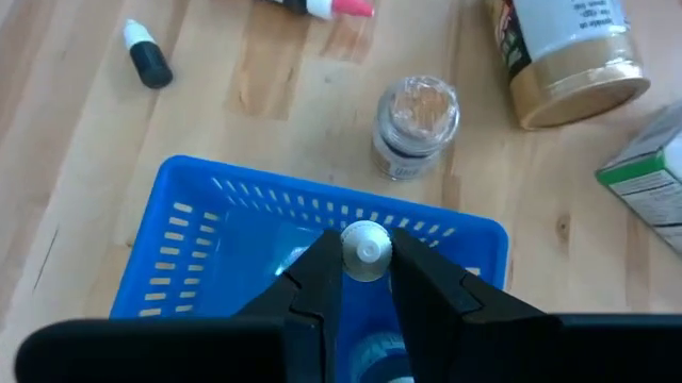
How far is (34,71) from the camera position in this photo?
0.753ft

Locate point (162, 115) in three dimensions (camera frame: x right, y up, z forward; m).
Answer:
(-0.113, 0.049, 0.220)

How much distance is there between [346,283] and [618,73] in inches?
6.60

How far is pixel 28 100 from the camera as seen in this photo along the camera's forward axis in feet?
0.74

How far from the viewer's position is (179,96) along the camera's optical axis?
22.3cm

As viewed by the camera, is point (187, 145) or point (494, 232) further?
point (187, 145)

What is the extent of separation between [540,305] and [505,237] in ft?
0.26

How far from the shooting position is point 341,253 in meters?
0.09

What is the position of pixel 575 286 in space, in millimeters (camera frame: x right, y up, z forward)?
(133, -54, 192)

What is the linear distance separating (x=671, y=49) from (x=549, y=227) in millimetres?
150

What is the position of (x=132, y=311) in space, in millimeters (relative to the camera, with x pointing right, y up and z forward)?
(-87, -51, 145)

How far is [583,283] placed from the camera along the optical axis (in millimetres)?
192

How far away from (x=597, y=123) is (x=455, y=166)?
0.10 metres

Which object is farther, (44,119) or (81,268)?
(44,119)

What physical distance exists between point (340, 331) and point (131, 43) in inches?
8.51

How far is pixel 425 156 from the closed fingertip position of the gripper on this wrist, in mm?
76

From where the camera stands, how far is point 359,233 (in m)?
0.10

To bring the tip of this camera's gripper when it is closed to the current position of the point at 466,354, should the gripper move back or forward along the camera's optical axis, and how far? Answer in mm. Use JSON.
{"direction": "back", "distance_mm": 53}

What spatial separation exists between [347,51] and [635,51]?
15.3cm

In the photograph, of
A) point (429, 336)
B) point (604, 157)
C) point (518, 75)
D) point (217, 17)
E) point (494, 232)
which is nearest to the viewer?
point (429, 336)

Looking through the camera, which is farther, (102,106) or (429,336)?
(102,106)

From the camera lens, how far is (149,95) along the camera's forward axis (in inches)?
8.81

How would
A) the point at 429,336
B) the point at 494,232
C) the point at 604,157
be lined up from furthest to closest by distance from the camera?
the point at 604,157 → the point at 494,232 → the point at 429,336

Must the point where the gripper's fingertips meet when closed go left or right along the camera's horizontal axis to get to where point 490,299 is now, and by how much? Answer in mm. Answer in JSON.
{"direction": "right", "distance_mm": 17}

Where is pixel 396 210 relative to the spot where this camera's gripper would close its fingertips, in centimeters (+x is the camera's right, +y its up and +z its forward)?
(1.4, 1.0, 3.9)

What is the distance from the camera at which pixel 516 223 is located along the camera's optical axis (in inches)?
7.89

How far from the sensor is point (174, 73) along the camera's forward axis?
0.744 feet
